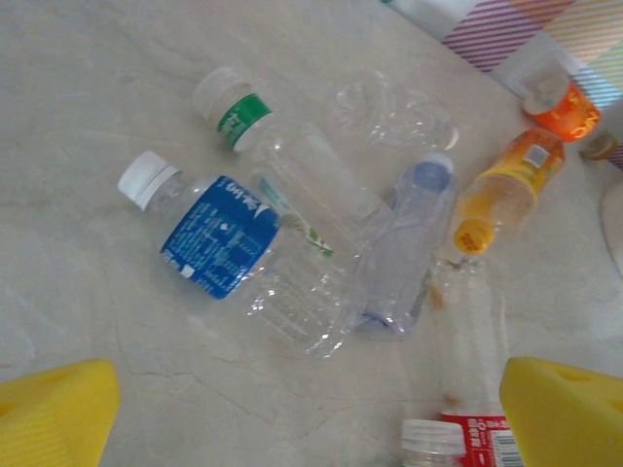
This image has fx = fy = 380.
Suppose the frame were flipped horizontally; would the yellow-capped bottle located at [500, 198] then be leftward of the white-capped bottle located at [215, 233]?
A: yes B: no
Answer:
A
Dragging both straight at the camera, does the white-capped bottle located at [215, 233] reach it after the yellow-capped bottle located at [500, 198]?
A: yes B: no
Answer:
B
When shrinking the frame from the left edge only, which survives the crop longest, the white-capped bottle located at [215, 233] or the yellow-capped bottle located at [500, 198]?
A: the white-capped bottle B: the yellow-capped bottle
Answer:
B
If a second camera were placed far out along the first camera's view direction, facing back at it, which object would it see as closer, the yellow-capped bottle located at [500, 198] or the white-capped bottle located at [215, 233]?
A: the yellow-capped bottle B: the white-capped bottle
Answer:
A
